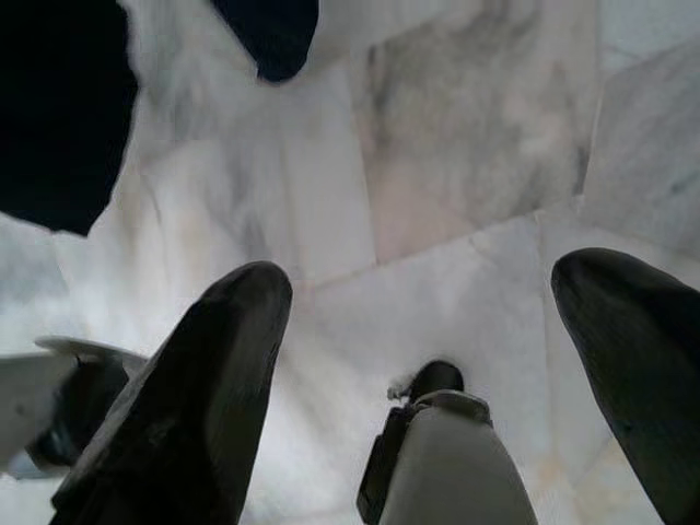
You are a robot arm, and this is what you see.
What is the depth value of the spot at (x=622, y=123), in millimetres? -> Around 568 mm.
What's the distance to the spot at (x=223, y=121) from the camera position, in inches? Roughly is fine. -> The camera is 25 in from the spot at (x=223, y=121).
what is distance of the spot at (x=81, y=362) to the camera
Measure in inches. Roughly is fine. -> 13 in.
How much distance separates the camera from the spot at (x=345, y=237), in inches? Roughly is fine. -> Depth: 25 in.
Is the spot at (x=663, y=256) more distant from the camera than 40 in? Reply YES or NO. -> NO
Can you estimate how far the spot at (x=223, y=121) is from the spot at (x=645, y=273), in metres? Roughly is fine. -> roughly 0.65 m
